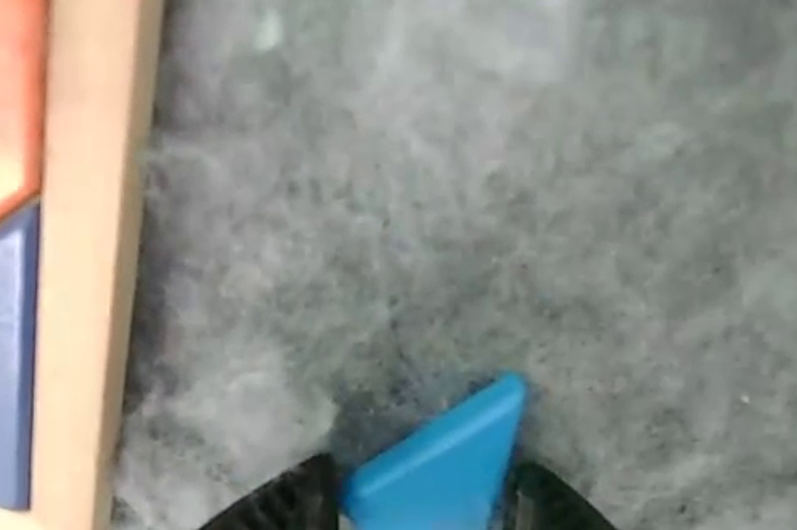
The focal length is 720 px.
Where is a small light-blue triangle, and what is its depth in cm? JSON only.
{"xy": [436, 489], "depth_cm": 11.2}
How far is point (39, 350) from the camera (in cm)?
9.9
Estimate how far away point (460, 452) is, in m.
0.11
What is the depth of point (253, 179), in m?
0.10
